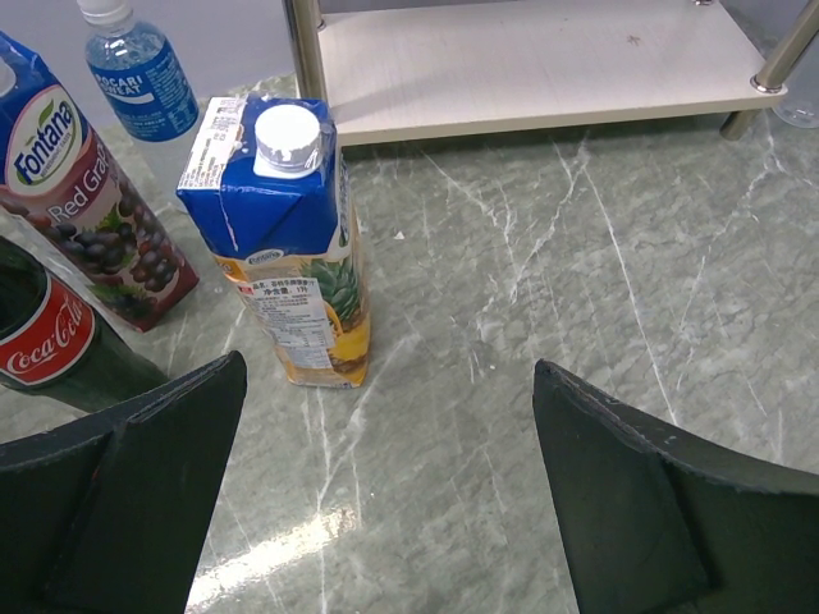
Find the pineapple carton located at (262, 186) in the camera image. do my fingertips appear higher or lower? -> Lower.
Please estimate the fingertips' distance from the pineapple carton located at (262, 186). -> 118 millimetres.
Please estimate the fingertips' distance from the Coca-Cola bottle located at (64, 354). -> 228 millimetres.
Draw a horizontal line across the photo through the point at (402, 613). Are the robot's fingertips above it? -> Yes.
